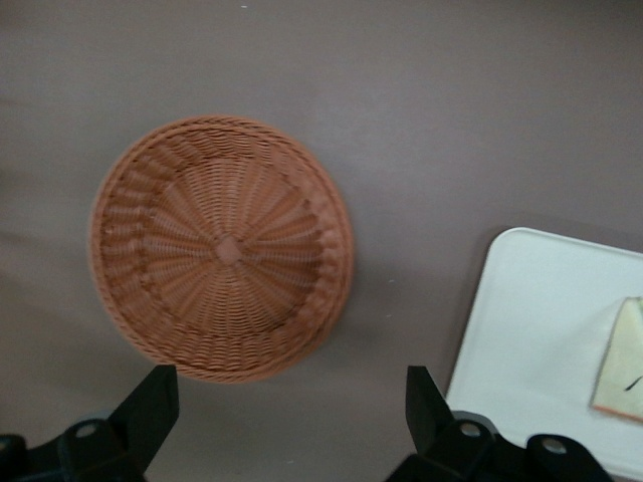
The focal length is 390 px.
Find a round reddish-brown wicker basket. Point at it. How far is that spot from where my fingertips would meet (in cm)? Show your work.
Where the fingertips would meet: pixel (295, 371), depth ≈ 16.3 cm
Round reddish-brown wicker basket: pixel (222, 240), depth ≈ 46.0 cm
Forward = object depth - fingertip depth = 46.0 - 16.3 = 29.7 cm
Right of the fingertips ≈ -10.8 cm
Down from the fingertips ≈ -5.9 cm
Total distance = sqrt(forward^2 + right^2 + down^2) = sqrt(29.7^2 + (-10.8)^2 + (-5.9)^2) = 32.1 cm
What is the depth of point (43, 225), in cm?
49.0
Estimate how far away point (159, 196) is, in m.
0.461
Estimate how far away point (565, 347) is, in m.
0.462
